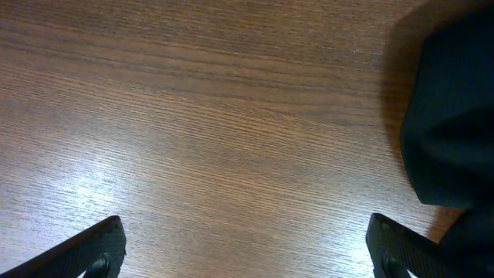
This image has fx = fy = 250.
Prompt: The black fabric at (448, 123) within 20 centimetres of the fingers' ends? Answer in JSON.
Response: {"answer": true}

